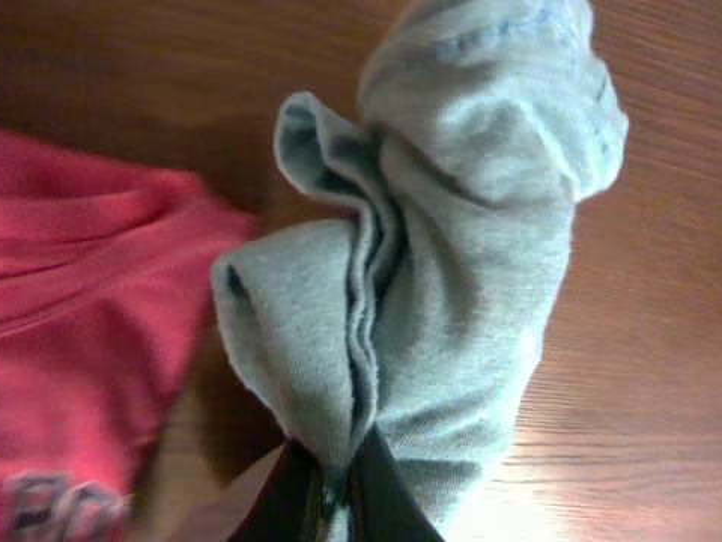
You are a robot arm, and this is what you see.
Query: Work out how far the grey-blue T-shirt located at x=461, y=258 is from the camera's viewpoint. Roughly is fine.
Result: I'd say 12 cm.
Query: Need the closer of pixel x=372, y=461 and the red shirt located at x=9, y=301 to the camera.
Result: Pixel x=372, y=461 is in front.
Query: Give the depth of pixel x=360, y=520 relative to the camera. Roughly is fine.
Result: Pixel x=360, y=520 sits about 6 cm away.
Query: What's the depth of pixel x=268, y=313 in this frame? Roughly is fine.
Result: About 9 cm from the camera.
